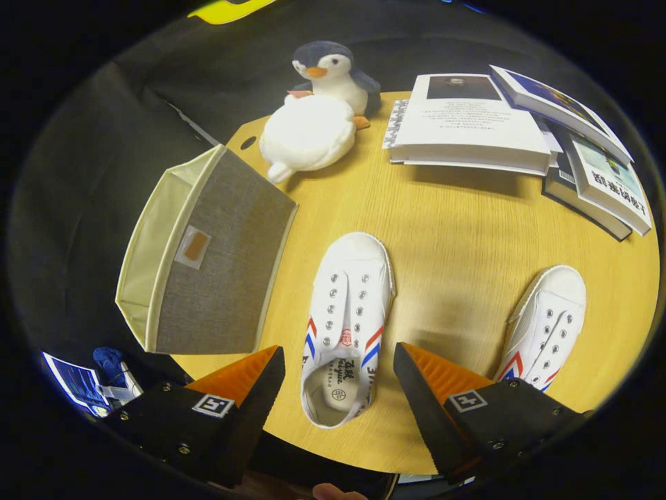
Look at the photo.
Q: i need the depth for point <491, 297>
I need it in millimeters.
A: It's 199 mm away.
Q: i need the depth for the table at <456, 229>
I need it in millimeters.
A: It's 245 mm away.
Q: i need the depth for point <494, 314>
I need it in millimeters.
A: It's 190 mm away.
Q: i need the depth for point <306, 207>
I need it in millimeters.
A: It's 352 mm away.
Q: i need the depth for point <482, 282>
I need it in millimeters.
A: It's 210 mm away.
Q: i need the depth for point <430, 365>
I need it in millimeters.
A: It's 100 mm away.
